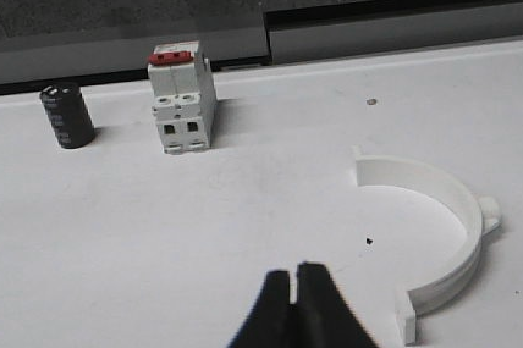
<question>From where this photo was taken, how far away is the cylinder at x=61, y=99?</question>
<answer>The cylinder at x=61, y=99 is at a depth of 46.2 centimetres.</answer>
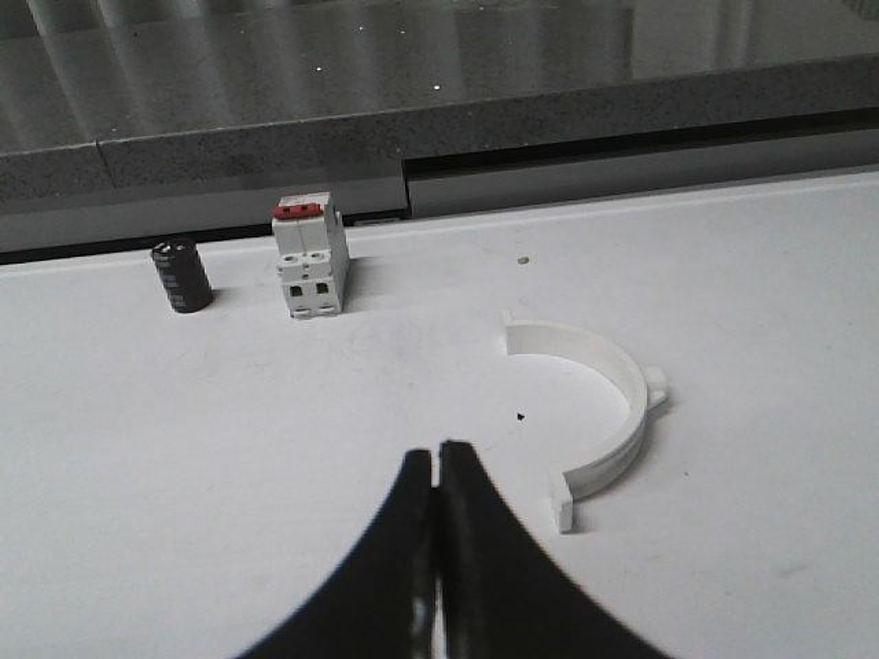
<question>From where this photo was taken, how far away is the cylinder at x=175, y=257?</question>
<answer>The cylinder at x=175, y=257 is at a depth of 46.2 centimetres.</answer>
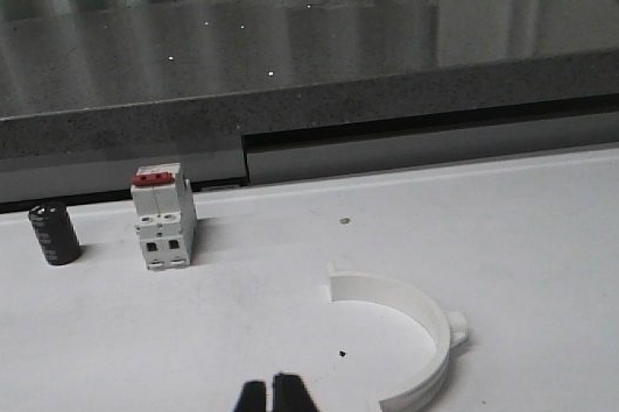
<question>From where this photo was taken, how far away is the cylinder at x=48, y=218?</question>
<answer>The cylinder at x=48, y=218 is at a depth of 46.2 centimetres.</answer>
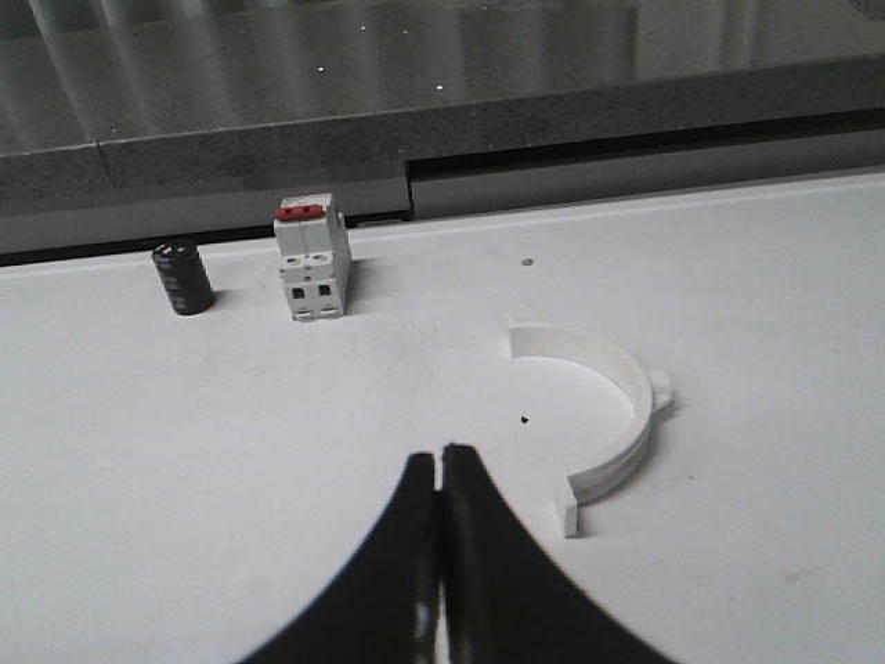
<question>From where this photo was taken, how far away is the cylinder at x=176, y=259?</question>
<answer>The cylinder at x=176, y=259 is at a depth of 46.2 centimetres.</answer>
